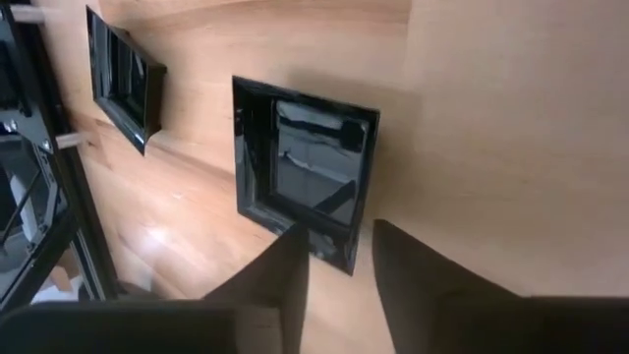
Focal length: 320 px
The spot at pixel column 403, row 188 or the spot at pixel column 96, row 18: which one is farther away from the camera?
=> The spot at pixel column 96, row 18, it's more distant.
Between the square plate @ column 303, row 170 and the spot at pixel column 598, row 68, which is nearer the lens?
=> the spot at pixel column 598, row 68
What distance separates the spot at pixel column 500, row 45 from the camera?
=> It's 79 mm away.
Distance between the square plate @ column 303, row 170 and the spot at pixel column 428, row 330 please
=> Roughly 72 mm in a straight line.
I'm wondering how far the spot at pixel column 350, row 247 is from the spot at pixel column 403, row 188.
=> 27 mm
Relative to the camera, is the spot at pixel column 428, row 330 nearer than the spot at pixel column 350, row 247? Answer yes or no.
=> Yes
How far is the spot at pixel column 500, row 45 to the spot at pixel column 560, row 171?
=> It comes to 35 mm.
